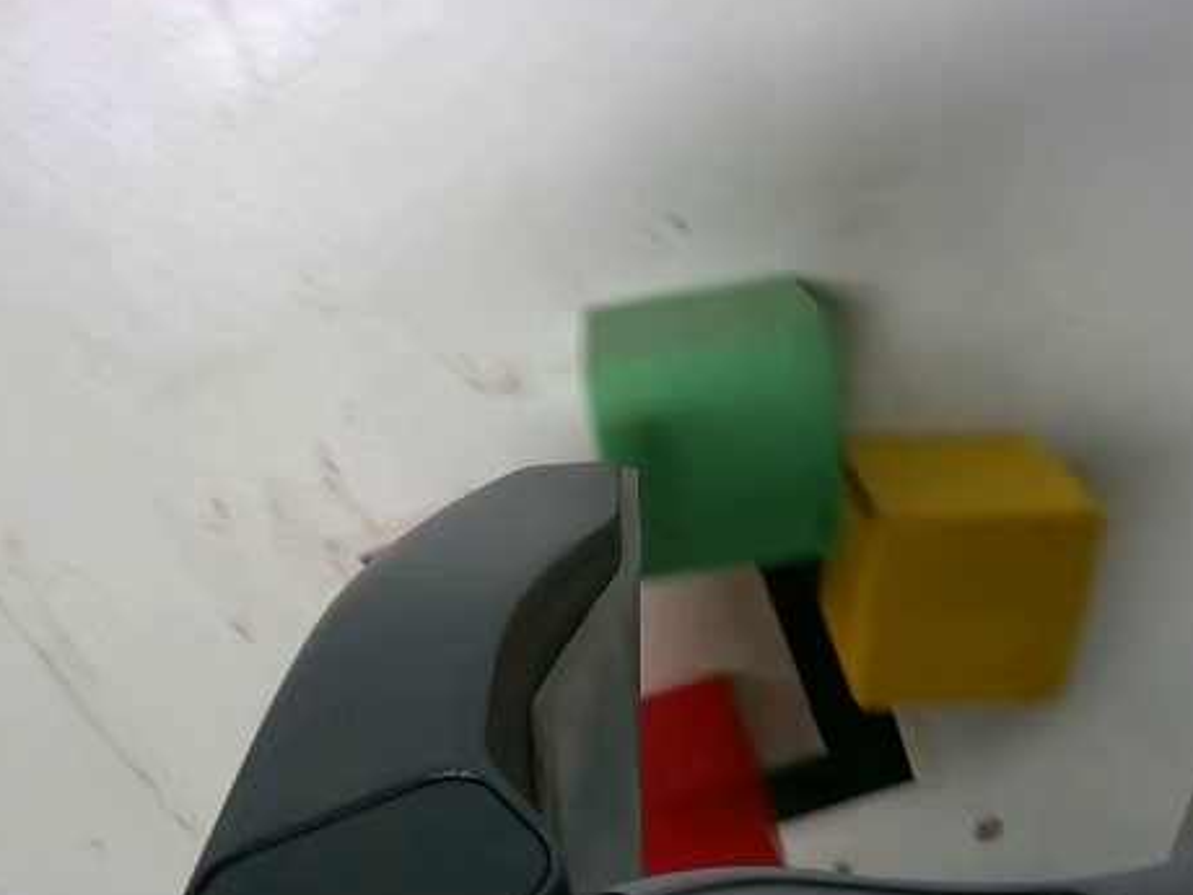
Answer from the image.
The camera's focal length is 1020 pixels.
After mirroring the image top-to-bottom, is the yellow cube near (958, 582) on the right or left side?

right

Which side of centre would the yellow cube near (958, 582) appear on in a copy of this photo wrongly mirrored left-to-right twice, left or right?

right

